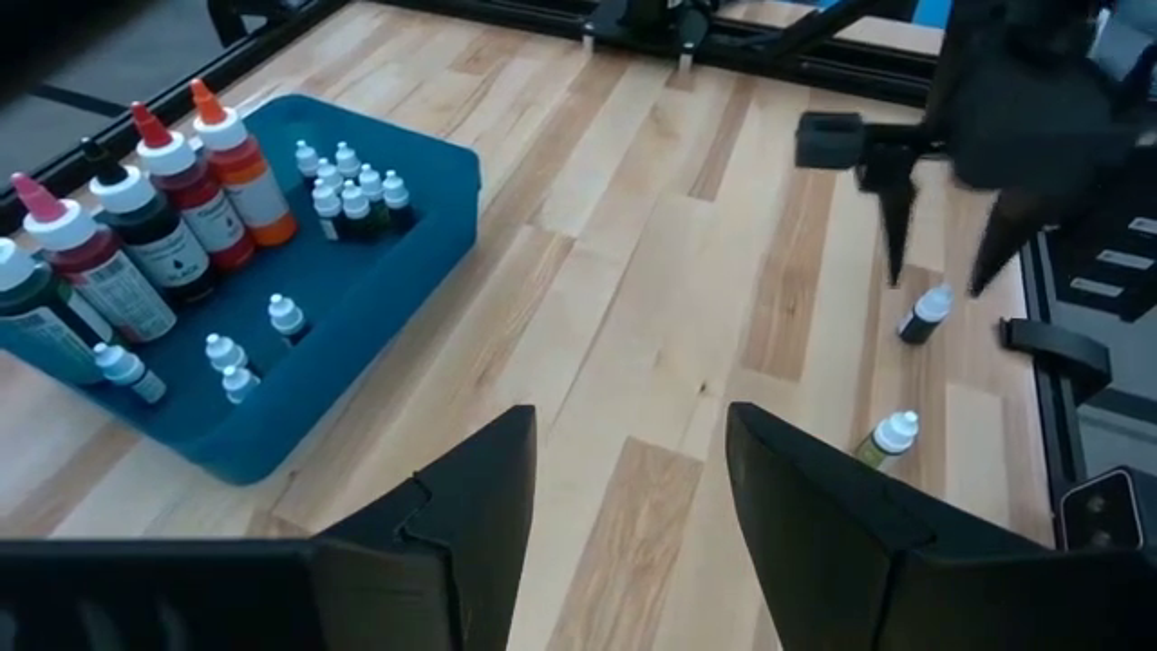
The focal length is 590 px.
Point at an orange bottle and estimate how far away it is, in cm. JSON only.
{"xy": [239, 163], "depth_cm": 38.3}
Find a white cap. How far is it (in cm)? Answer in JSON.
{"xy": [223, 351], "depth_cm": 32.6}
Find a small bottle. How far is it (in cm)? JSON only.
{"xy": [122, 367], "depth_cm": 32.5}
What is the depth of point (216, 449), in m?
0.281
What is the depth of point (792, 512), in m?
0.078
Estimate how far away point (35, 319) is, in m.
0.310
